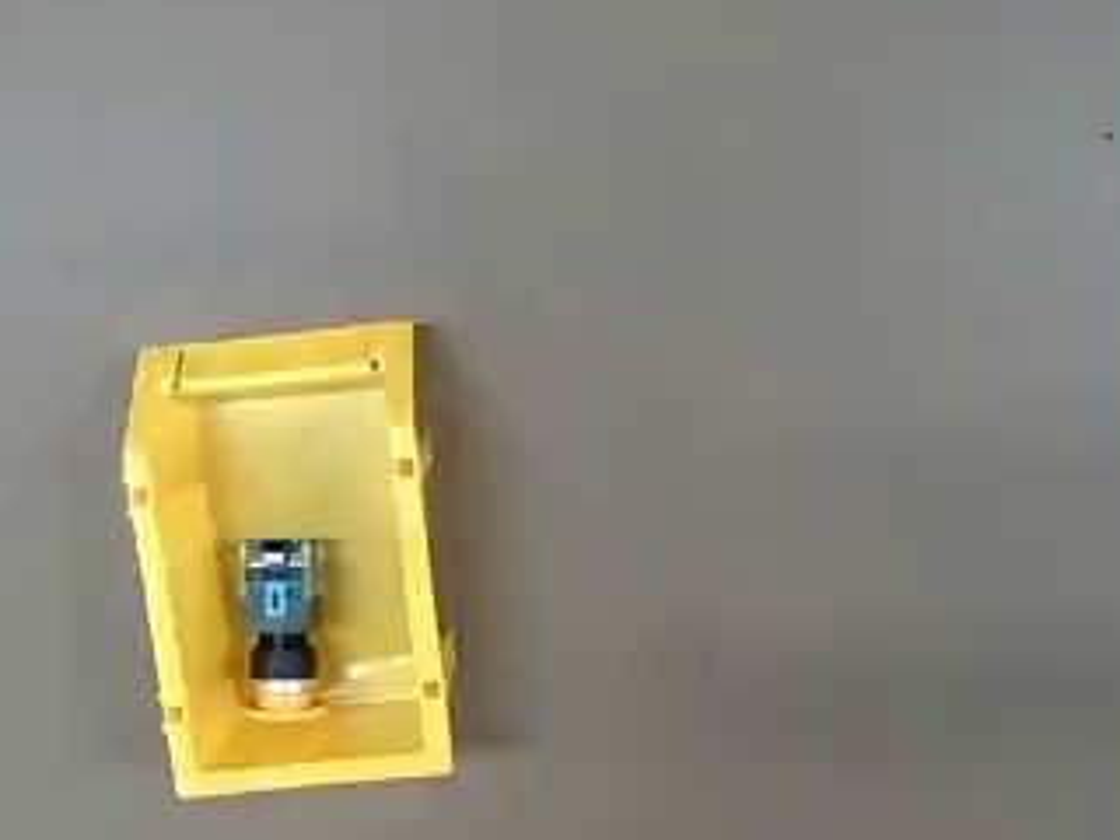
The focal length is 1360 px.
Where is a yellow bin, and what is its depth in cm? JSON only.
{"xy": [281, 435], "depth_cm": 58.3}
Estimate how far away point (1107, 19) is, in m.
0.551
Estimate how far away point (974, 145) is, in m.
0.563
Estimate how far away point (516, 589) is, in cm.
60.6
